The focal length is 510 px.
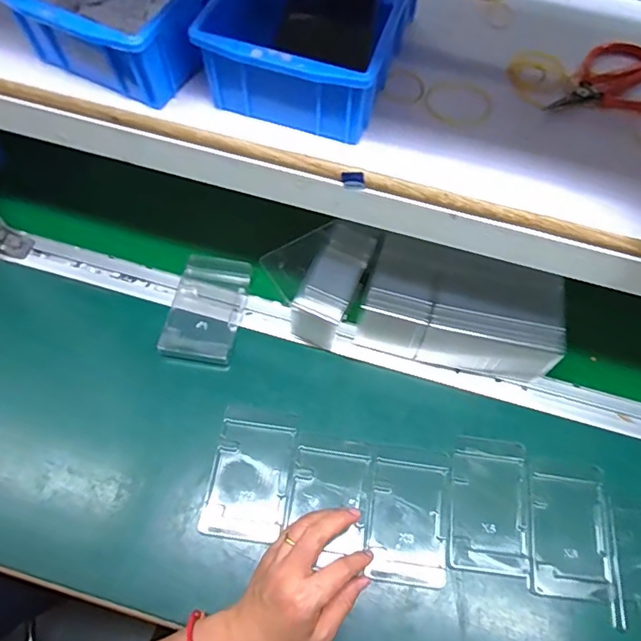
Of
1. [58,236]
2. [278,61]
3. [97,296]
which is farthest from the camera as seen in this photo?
[58,236]

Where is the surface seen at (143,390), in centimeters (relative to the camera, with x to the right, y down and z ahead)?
(-18.8, 7.6, 54.9)

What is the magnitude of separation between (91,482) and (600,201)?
517mm

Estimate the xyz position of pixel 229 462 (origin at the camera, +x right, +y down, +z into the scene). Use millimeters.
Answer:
(-90, 142, 508)

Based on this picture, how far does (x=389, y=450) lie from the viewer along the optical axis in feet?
1.692

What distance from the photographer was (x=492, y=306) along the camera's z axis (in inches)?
20.86

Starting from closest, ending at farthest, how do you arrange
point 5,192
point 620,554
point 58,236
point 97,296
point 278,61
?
point 278,61, point 620,554, point 97,296, point 5,192, point 58,236

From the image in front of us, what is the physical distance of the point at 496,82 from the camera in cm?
45.1

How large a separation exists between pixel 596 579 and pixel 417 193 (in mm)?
396

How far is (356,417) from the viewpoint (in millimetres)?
533

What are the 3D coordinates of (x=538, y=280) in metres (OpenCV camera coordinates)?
(0.223, -0.040, 0.525)

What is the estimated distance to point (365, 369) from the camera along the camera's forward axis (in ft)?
1.844

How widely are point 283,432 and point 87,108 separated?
334 mm

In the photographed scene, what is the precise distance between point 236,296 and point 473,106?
12.16 inches

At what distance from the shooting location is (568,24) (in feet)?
1.627

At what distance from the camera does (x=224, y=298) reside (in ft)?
1.956

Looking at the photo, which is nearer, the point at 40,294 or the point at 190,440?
the point at 190,440

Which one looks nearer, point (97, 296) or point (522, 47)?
point (522, 47)

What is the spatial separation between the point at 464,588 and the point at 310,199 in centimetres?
38.3

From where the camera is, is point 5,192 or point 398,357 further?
point 5,192

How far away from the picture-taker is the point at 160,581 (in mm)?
458

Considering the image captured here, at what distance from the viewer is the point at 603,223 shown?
38.4 cm

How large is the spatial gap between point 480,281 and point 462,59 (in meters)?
0.203
